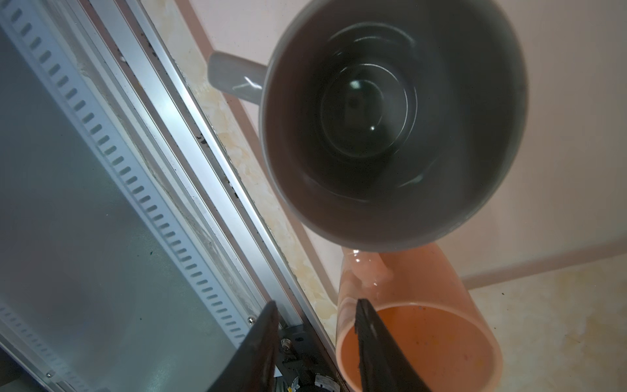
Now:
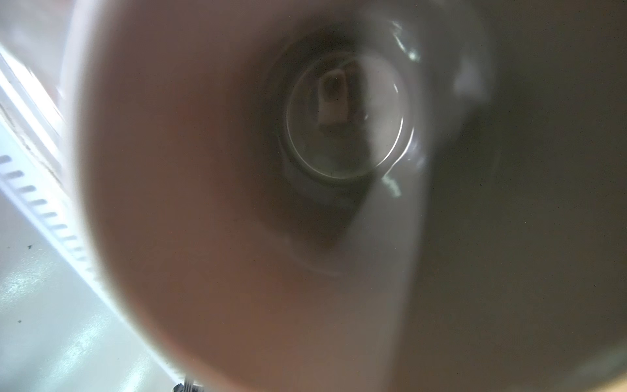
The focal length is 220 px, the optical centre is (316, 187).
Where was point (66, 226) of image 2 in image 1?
[174, 233]
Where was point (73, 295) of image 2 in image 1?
[178, 291]
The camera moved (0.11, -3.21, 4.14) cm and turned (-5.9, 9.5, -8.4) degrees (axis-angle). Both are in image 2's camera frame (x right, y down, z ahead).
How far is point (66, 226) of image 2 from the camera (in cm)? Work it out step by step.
Match in image 1: (174, 233)
Lens distortion: small
Without the rotation = (174, 233) rotated by (5.9, -9.5, 8.4) degrees = (113, 188)
Parallax in x = 113 - 66 = 47 px
Pixels from centre = 113 - 316 = -203 px
Depth = (focal length * move right - pixels from centre * move ahead) / parallax = (220 * 0.11 - (-203) * 4.14) / 47 = (24.2 - (-840.42)) / 47 = 864.62 / 47 = 18.4 cm
